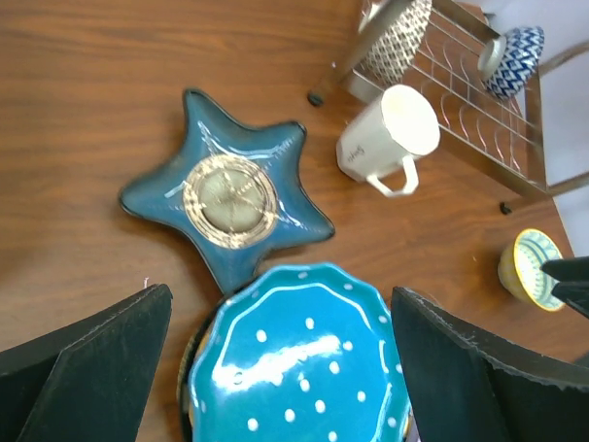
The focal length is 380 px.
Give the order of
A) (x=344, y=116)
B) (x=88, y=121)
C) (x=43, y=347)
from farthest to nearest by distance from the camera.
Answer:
(x=344, y=116)
(x=88, y=121)
(x=43, y=347)

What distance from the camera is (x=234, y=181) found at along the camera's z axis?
419 mm

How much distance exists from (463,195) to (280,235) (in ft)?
1.14

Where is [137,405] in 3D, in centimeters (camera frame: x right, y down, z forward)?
(-4.9, 5.7, 11.6)

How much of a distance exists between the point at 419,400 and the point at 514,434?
5.1 cm

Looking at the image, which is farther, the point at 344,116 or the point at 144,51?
the point at 344,116

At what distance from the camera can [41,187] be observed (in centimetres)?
34.1

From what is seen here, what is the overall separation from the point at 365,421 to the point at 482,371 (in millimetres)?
289

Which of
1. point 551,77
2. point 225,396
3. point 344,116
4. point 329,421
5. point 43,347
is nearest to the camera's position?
point 43,347

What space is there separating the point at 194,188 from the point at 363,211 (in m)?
0.22

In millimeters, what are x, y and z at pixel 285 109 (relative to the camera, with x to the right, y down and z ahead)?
(-12, -143, 489)

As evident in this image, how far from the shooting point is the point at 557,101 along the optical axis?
73.9cm

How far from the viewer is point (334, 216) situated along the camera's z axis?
0.47 m

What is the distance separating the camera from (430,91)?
566mm

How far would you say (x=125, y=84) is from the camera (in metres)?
0.40

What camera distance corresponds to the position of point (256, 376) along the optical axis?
0.952 ft

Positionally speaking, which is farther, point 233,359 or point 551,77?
point 551,77

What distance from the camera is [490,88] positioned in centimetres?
61.9

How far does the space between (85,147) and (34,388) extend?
349 mm

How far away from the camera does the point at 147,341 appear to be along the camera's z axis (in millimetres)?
124

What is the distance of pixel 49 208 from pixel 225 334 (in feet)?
0.66

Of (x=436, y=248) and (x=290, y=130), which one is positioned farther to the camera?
(x=436, y=248)

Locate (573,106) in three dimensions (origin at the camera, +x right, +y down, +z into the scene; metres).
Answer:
(0.537, -0.220, 0.714)
